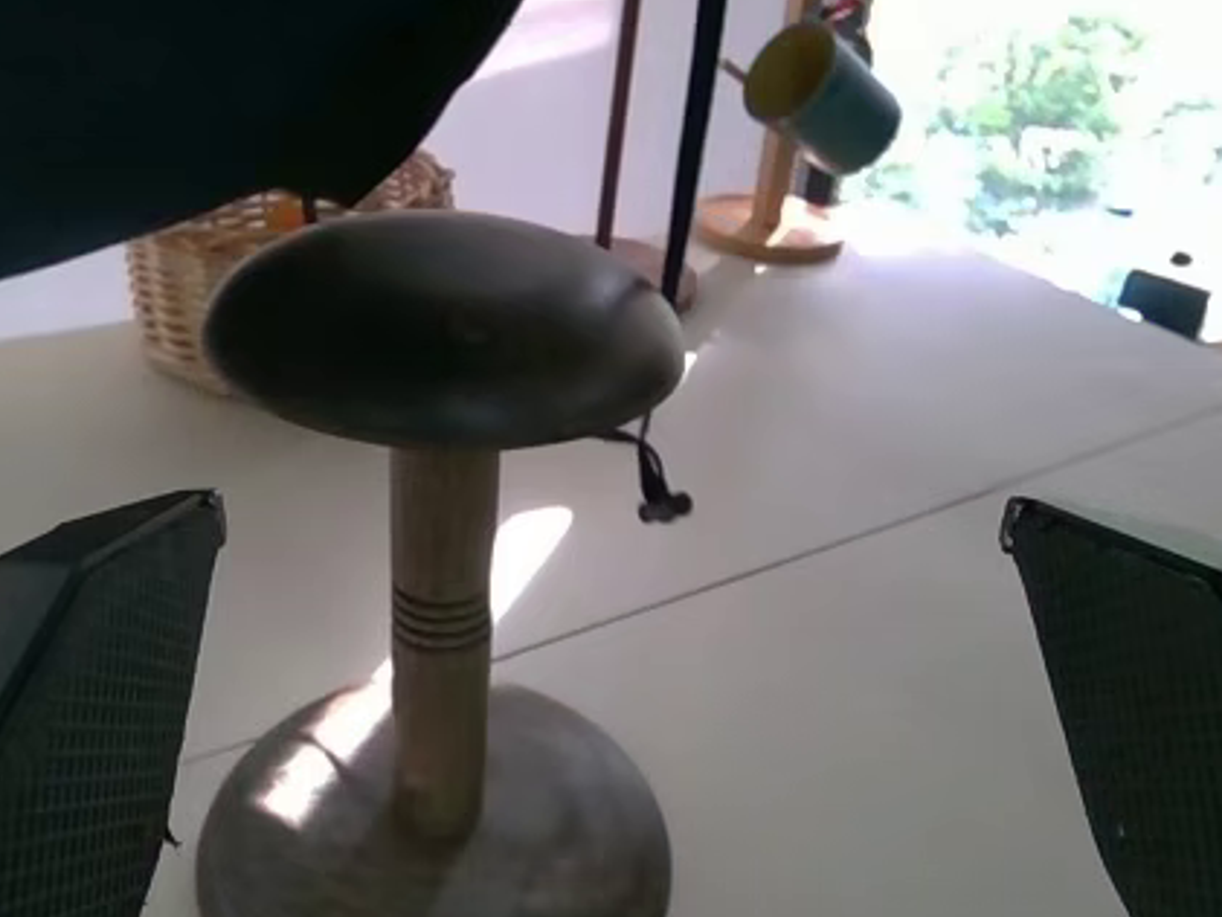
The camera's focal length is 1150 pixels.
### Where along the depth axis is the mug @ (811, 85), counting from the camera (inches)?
29.9 inches

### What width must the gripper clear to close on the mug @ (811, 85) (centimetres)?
7.4 centimetres

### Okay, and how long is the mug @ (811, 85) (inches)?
4.4 inches

